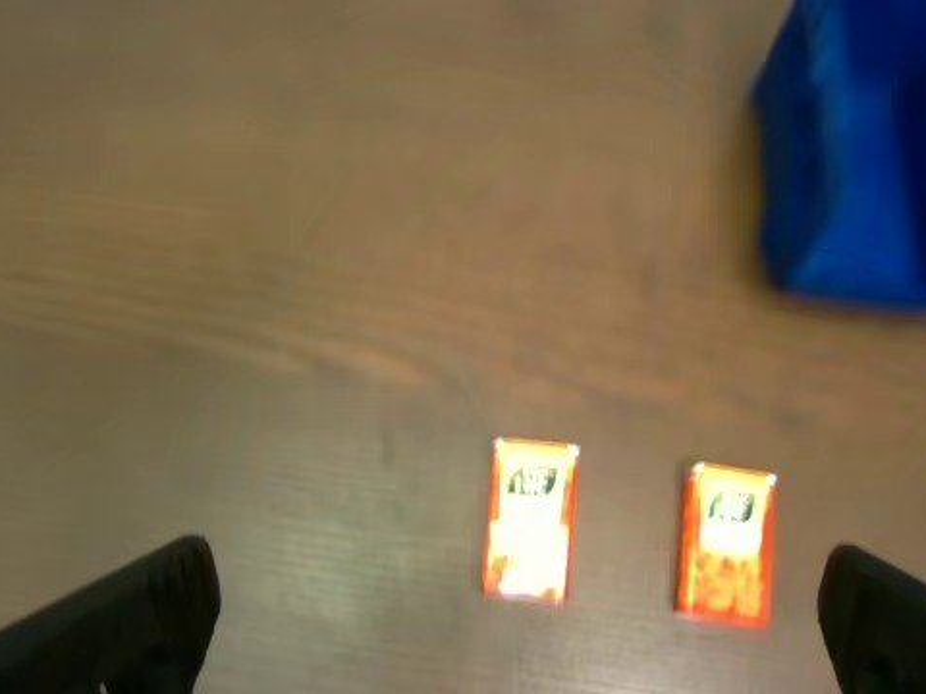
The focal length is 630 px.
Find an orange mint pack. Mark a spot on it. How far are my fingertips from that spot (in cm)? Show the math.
Where the fingertips would meet: pixel (506, 580), depth ~ 9.6 cm
Orange mint pack: pixel (732, 492), depth ~ 26.9 cm
Ahead = object depth - fingertip depth = 26.9 - 9.6 = 17.3 cm
Right of the fingertips ~ 9.8 cm
Down from the fingertips ~ 2.6 cm
Distance = sqrt(ahead**2 + right**2 + down**2) = sqrt(17.3**2 + 9.8**2 + 2.6**2) = 20.1 cm
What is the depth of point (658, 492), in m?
0.281
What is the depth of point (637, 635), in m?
0.260
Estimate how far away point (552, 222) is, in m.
0.325
